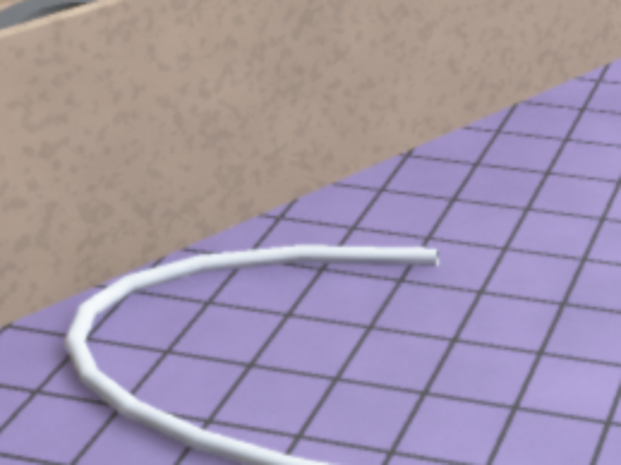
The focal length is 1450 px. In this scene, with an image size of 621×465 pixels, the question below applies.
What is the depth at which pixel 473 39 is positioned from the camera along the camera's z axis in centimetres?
45.3

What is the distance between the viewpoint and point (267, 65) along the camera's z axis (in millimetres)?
409

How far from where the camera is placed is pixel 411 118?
0.45 meters

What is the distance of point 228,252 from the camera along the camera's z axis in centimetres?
40.3

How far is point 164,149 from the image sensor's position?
0.40 metres

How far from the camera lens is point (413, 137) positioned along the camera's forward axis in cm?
45.3
